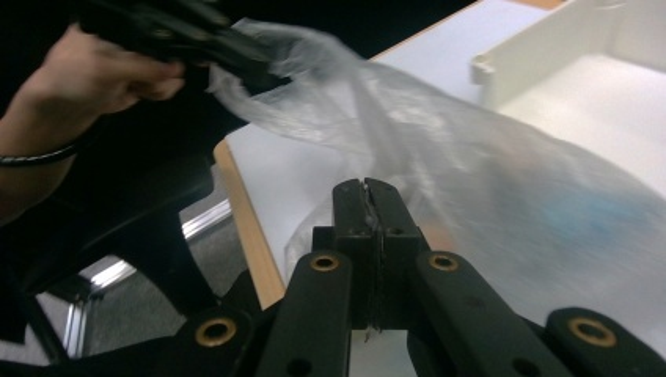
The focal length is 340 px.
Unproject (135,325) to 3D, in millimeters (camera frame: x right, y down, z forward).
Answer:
(-676, 475, 1166)

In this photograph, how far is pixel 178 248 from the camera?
50.3 cm

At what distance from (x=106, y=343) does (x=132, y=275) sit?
0.250 meters

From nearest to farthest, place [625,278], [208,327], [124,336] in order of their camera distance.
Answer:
[208,327]
[625,278]
[124,336]

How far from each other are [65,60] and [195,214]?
126.7 cm

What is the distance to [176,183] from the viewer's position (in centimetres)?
43.7

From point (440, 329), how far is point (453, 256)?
0.066ft

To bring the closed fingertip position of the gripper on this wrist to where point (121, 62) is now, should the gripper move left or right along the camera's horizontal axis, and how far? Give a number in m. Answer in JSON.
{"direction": "left", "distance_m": 0.162}

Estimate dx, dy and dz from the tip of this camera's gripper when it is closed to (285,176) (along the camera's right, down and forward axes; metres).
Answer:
(-0.068, -0.021, 0.316)

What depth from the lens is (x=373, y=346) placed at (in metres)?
0.271

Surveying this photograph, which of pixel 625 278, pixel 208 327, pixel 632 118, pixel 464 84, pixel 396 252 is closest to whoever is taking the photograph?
pixel 208 327

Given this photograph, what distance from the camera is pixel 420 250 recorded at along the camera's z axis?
0.262ft

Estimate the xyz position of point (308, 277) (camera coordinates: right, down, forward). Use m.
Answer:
(-0.005, 0.018, 0.068)

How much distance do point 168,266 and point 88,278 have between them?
1143 mm

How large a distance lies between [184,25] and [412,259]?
0.227m

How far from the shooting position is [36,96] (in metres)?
0.272

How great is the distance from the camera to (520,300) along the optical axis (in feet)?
0.821

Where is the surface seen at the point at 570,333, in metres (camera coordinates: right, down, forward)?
(0.038, 0.023, 0.054)

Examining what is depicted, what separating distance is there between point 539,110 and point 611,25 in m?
0.127

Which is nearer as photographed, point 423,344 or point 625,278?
point 423,344

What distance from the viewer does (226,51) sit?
230mm

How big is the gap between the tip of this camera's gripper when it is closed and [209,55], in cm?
17.9

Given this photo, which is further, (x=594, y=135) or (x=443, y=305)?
(x=594, y=135)

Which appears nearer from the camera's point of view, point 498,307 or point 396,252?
point 498,307

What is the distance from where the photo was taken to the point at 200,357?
0.050 meters

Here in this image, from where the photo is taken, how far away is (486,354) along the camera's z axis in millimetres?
48

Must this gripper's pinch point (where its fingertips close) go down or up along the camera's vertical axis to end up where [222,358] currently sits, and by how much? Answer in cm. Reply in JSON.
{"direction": "down", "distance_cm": 1.9}
